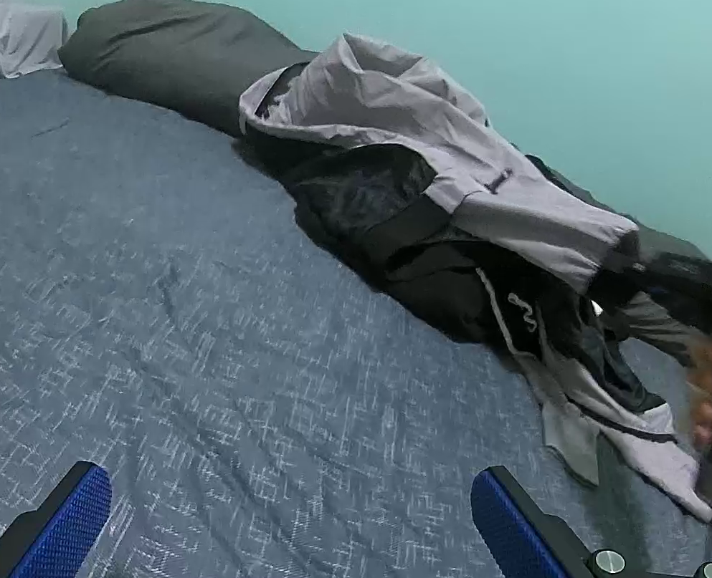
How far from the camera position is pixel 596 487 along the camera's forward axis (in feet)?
1.113

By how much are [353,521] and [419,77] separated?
22.81 inches

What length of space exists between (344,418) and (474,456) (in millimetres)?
110

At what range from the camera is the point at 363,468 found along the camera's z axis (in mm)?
260

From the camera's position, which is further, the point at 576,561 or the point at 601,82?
the point at 601,82

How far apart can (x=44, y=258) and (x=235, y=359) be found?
0.177 meters

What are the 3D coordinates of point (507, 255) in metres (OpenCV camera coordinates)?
(0.164, -0.038, 0.458)

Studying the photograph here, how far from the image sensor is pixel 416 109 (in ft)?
1.840

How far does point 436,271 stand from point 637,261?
0.712 feet

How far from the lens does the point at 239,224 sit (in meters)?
0.459

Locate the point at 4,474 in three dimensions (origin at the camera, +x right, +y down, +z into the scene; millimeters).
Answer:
(-162, 84, 144)

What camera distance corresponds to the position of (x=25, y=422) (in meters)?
0.172

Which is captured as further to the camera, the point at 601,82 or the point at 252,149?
the point at 601,82

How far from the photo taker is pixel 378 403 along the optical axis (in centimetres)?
31.8

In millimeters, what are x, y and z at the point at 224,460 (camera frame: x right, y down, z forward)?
(-70, 93, 218)

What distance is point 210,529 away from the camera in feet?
0.590

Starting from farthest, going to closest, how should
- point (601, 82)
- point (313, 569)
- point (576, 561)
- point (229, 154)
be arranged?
1. point (601, 82)
2. point (229, 154)
3. point (313, 569)
4. point (576, 561)

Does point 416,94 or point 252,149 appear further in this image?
point 252,149

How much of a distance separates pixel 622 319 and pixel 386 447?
68.4cm

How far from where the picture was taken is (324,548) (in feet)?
0.654

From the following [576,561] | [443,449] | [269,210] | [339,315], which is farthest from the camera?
[269,210]

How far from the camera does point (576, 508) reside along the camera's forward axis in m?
0.305

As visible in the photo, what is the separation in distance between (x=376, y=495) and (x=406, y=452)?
0.049m
